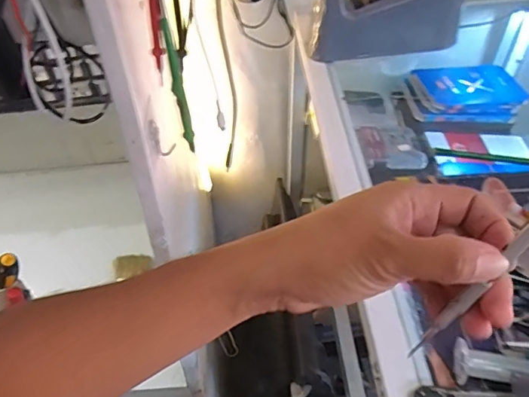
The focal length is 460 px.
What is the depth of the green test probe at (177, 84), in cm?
40.4
